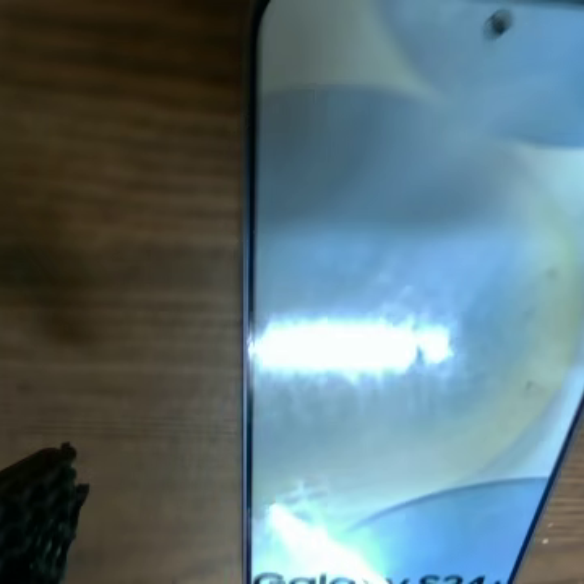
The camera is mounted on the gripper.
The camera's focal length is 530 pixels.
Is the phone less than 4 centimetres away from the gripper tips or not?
No

